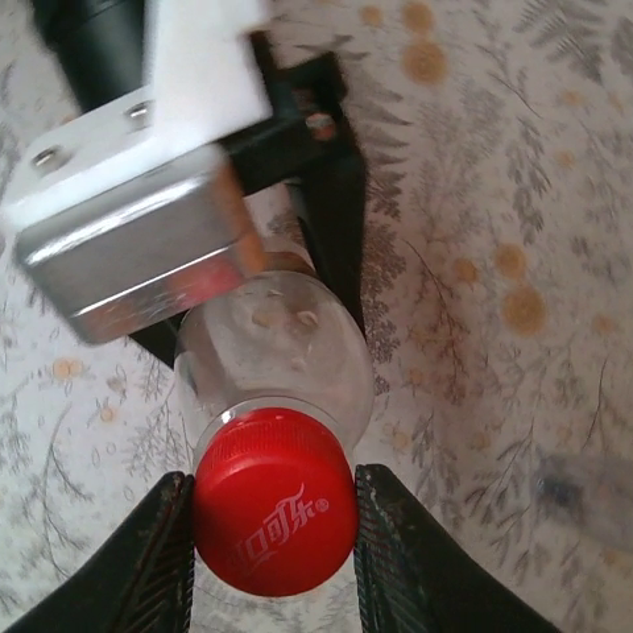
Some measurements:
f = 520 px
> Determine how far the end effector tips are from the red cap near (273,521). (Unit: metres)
0.008 metres
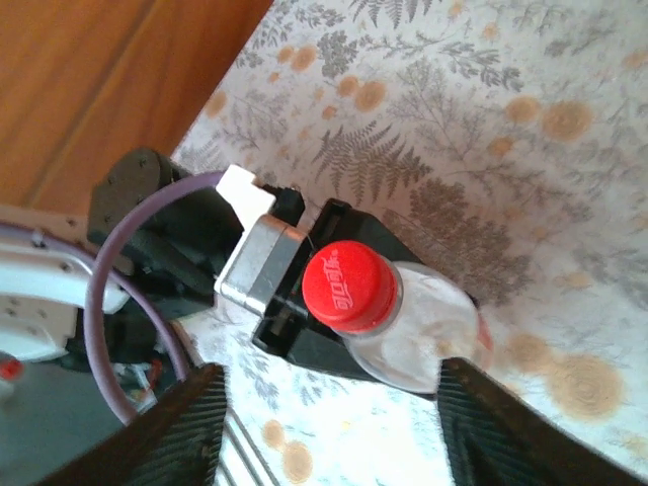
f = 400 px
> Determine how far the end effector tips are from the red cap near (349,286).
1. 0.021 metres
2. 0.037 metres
2
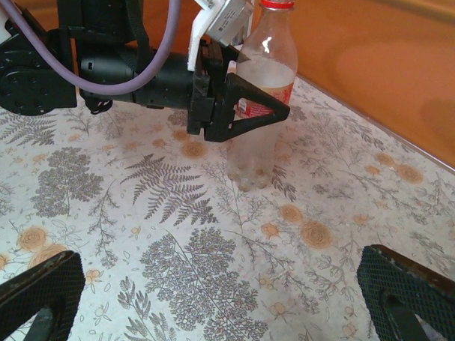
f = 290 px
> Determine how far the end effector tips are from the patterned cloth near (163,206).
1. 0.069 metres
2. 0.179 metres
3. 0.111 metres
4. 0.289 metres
4
